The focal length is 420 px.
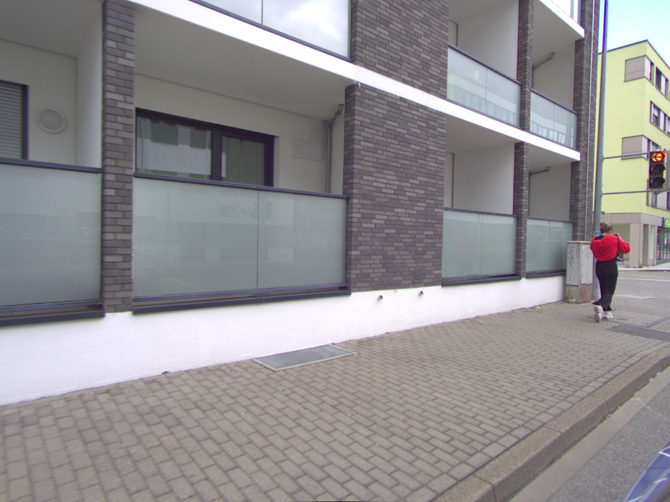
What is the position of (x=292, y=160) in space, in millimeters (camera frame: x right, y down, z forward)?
(-714, -1456, 6910)

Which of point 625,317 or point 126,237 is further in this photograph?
point 625,317

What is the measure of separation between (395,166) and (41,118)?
4354mm

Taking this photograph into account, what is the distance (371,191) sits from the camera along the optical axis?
5.62m

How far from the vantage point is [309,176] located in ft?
23.4

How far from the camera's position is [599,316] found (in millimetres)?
7354

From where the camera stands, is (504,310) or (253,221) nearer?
(253,221)

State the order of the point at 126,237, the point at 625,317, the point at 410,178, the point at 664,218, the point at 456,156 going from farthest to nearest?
the point at 664,218 > the point at 456,156 > the point at 625,317 > the point at 410,178 > the point at 126,237

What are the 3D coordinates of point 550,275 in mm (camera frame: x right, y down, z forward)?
(4796, 531, 9234)

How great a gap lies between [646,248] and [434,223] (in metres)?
34.1

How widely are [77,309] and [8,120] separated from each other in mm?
2401

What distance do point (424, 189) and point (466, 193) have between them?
139 inches

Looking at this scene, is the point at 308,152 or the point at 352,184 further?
the point at 308,152

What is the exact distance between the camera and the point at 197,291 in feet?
14.1

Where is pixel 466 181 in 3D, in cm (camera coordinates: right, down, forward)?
(300, -153, 942)

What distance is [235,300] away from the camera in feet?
14.3

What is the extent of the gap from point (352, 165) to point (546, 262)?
6500mm

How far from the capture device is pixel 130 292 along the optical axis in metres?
3.81

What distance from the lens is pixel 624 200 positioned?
102ft

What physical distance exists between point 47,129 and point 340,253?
3697mm

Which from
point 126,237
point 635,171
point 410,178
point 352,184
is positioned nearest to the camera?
point 126,237

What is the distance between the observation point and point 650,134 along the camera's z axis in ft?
101

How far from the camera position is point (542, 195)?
11574mm
